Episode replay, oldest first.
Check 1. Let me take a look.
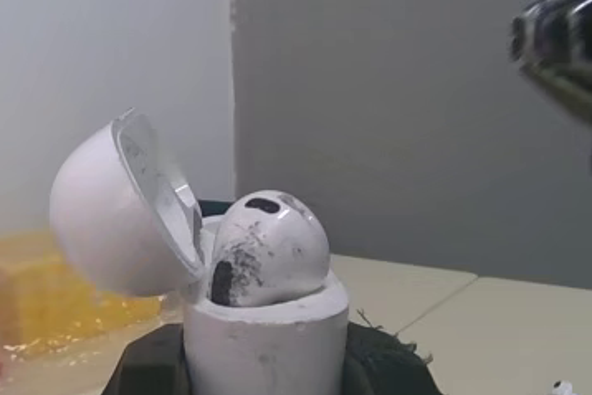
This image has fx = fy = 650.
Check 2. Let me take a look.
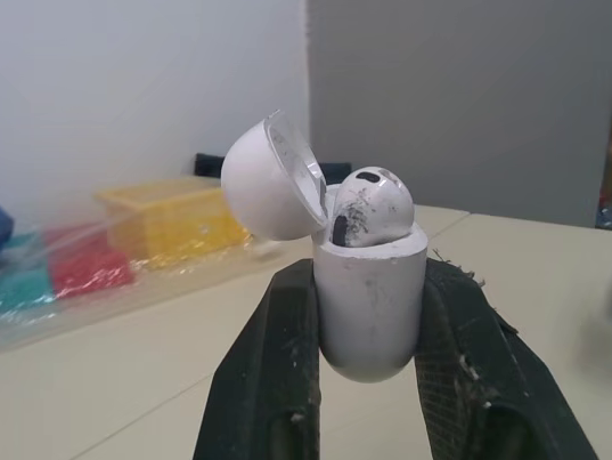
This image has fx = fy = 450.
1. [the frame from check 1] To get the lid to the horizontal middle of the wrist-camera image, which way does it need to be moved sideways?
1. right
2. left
1.
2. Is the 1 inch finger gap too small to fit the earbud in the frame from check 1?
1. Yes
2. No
2.
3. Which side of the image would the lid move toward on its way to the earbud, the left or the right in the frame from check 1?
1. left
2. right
2.
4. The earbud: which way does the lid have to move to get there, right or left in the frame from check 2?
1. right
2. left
1.
